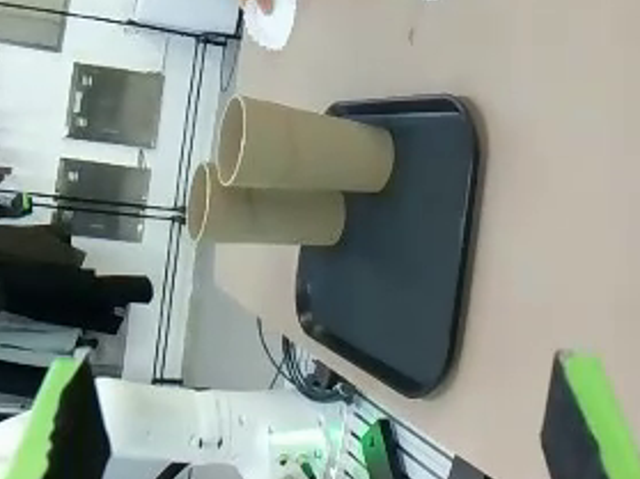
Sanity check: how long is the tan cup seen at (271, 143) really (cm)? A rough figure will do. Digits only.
17
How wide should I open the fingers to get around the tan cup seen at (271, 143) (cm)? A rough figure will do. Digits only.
7
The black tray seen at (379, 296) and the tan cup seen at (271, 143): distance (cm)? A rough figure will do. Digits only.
19
